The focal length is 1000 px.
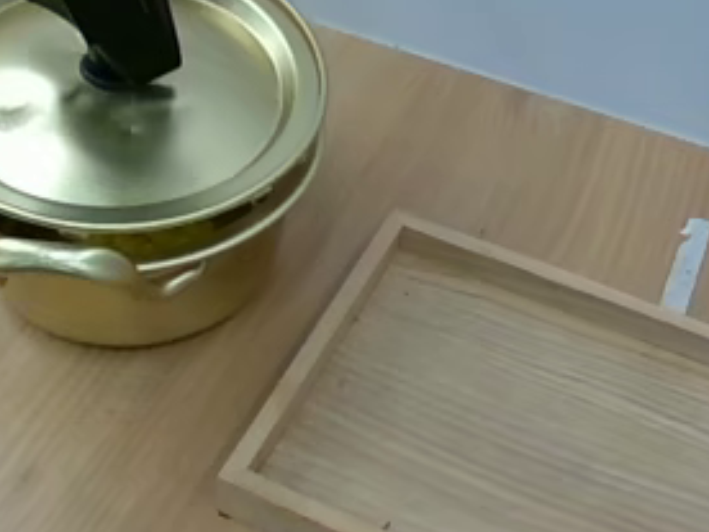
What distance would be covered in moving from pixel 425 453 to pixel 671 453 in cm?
9.8

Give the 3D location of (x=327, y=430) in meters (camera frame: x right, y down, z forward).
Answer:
(-0.011, 0.065, 0.385)

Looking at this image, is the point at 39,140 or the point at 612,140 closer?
the point at 39,140

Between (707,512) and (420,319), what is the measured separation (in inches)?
5.47

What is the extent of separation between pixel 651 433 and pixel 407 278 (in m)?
0.12

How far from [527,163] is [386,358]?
0.524 feet

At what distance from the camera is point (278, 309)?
43.9cm

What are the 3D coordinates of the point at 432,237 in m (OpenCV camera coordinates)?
(0.034, -0.011, 0.445)

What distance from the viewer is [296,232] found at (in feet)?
1.55

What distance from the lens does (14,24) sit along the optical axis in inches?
15.99

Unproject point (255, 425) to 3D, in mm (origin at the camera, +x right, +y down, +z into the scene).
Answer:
(-37, 59, 366)

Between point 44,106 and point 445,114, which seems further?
point 445,114

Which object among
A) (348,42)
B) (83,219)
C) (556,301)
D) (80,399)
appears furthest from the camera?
(348,42)

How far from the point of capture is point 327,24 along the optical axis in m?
0.59

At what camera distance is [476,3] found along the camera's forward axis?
547mm

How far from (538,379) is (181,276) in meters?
0.15

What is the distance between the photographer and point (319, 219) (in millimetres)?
481

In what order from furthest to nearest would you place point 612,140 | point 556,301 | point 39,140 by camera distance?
point 612,140 → point 556,301 → point 39,140

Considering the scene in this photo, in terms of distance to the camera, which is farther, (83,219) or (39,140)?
(39,140)

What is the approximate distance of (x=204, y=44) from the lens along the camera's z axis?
1.378 ft

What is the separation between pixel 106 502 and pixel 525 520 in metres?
0.16

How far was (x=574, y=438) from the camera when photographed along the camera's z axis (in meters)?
0.39

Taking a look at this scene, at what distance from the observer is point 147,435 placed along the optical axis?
38.8 cm
